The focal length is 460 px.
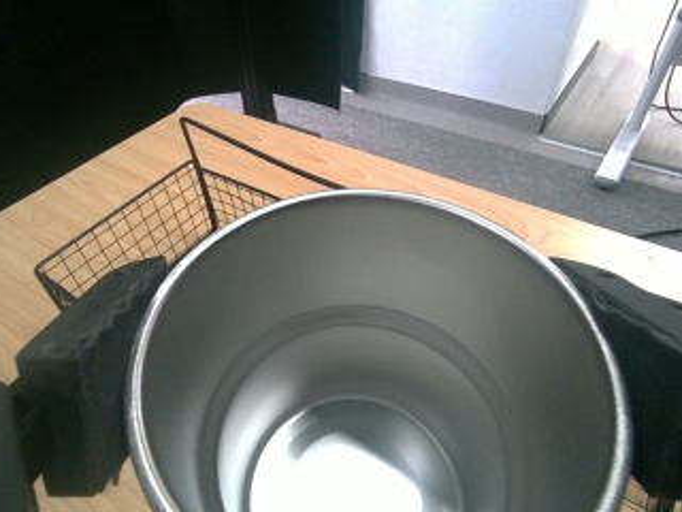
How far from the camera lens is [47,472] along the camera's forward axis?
6.4 cm

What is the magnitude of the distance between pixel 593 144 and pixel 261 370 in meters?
1.919

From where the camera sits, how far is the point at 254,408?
0.097 meters

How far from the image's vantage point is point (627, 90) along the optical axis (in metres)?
2.007

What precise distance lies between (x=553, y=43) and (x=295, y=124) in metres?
0.984

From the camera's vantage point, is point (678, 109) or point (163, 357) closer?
point (163, 357)

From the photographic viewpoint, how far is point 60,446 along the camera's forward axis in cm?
6.3

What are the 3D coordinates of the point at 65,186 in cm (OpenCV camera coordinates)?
(-30.3, -7.6, 48.9)

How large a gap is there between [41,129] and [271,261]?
127.5cm

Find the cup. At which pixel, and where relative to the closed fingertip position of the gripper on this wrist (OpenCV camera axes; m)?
(374, 353), offset (0.005, 0.016, -0.007)

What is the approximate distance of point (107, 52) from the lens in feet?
3.804

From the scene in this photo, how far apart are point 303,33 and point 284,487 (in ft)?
4.848

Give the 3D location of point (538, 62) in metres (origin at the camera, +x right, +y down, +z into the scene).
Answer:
(0.698, -0.687, 1.681)

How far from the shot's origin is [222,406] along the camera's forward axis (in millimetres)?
89

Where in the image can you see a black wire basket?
(150, 225)

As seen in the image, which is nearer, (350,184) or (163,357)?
(163,357)

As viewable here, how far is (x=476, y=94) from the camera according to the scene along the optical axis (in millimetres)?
1855

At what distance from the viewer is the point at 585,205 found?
1515 millimetres

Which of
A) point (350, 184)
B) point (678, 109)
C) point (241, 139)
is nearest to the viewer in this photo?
point (350, 184)
